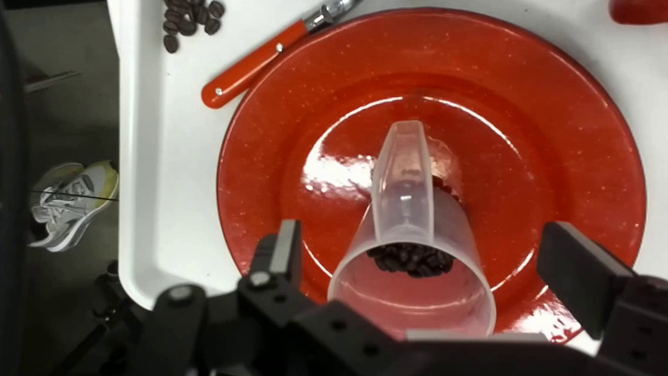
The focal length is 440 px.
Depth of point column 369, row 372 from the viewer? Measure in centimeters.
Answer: 7.9cm
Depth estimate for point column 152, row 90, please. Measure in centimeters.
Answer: 29.8cm
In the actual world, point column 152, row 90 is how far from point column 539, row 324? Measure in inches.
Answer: 11.9in
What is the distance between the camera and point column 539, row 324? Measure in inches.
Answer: 11.4in
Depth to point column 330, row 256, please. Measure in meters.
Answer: 0.324m
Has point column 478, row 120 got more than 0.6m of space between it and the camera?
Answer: No
